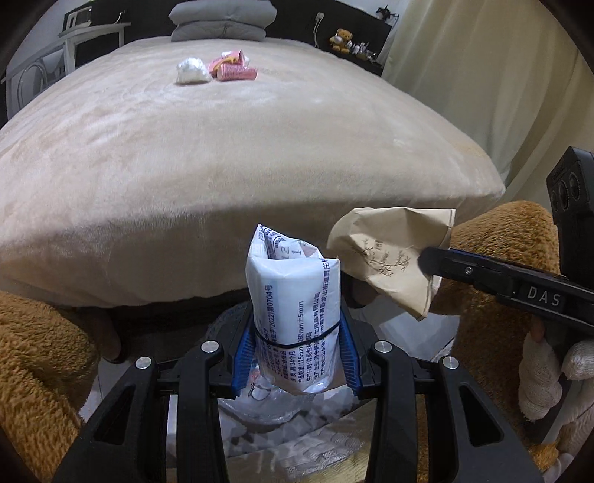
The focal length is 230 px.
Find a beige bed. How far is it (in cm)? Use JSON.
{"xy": [222, 155], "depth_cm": 18.6}
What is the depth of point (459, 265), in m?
0.12
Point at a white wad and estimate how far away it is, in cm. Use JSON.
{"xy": [192, 70], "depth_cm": 24.5}
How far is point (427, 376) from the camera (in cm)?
6.1
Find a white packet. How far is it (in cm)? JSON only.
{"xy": [293, 319], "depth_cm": 7.7}
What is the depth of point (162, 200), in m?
0.16
